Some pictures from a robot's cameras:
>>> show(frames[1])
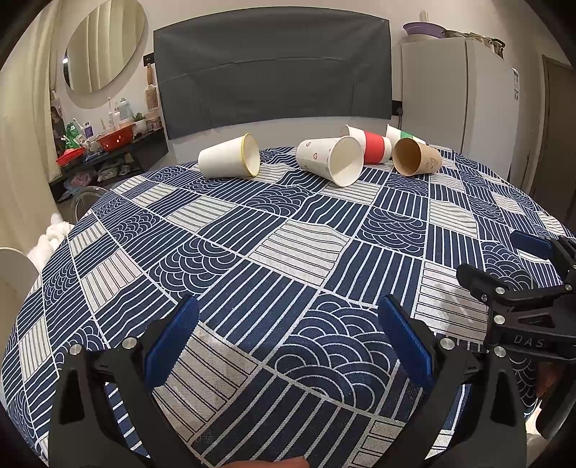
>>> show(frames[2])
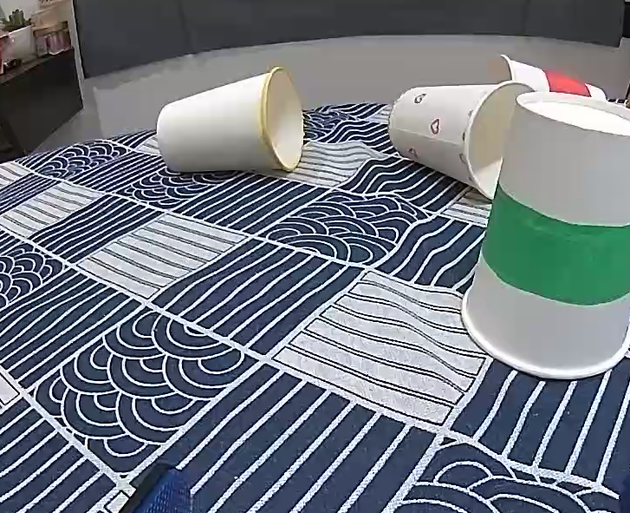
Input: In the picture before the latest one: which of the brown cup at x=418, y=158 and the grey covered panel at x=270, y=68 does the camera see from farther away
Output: For the brown cup at x=418, y=158 versus the grey covered panel at x=270, y=68, the deeper object is the grey covered panel.
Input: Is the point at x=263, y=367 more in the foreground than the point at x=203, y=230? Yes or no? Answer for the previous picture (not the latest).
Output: yes
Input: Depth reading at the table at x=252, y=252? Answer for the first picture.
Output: Relative to the camera, the table at x=252, y=252 sits at a depth of 20.4 centimetres.
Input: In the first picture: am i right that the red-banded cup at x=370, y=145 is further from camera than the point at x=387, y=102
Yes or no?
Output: no
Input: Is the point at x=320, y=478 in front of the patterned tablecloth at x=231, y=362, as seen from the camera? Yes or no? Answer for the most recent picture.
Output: yes
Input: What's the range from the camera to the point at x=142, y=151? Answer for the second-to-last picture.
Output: As far as I can tell, the point at x=142, y=151 is 70.2 centimetres from the camera.
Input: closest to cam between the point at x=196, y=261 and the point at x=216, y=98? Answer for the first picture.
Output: Out of the point at x=196, y=261 and the point at x=216, y=98, closest to the camera is the point at x=196, y=261.
